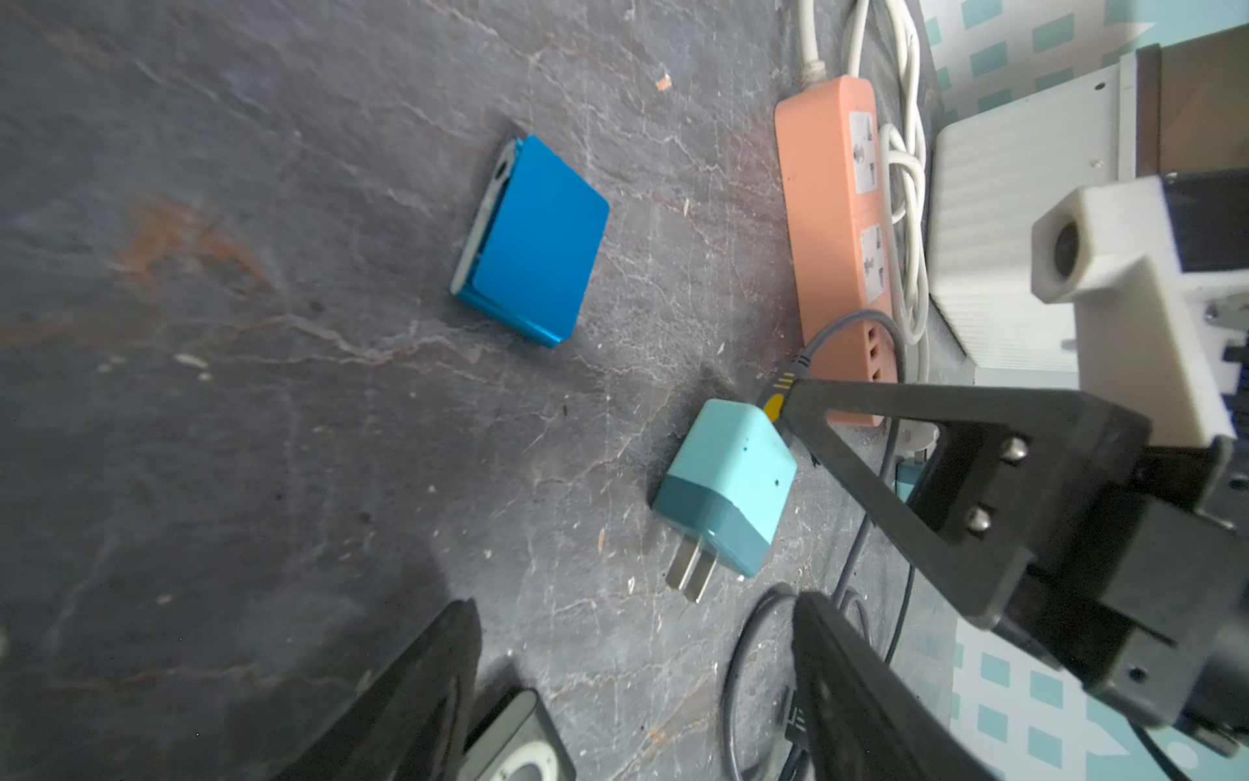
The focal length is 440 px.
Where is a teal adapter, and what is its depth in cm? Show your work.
Pixel: (726, 483)
Endpoints: (683, 591), (760, 407)
Size in pixels = sqrt((760 - 683)^2 + (591 - 407)^2) = 199 px
Actual size: about 6.6 cm
Depth = focal length * actual size / size in pixels = 440 * 6.6 / 199 = 14.6 cm
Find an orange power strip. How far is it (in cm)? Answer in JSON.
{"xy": [834, 166], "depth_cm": 19.6}
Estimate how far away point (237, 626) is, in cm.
7.3
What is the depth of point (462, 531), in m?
0.102
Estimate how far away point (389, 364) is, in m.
0.090
